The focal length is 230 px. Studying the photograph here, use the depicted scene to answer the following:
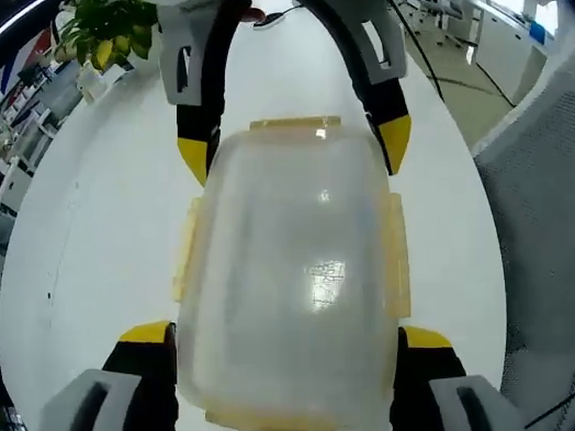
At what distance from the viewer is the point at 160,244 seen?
21.2cm

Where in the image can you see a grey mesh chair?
(564,201)

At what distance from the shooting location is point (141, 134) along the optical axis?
31.7 centimetres

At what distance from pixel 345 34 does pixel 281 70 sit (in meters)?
0.279

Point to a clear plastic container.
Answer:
(285,276)

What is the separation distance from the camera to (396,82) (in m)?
0.088

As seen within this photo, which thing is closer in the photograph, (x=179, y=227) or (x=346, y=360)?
(x=346, y=360)

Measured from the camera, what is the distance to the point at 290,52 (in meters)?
0.344

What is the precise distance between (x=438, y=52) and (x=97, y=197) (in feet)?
9.515

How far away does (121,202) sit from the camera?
254 mm

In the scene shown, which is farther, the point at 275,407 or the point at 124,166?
the point at 124,166

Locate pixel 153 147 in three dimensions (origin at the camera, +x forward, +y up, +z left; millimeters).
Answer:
(289, 100, 196)

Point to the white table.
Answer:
(82, 235)

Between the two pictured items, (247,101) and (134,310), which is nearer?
(134,310)

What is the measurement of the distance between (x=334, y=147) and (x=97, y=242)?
312 mm

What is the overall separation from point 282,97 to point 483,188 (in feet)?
0.867

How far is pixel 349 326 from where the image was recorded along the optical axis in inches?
4.39

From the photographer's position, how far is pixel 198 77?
0.092 metres

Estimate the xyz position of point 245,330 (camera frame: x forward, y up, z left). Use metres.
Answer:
(0.121, -0.066, 0.024)

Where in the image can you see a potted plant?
(105, 25)

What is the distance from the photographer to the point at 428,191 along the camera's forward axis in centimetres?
18.5
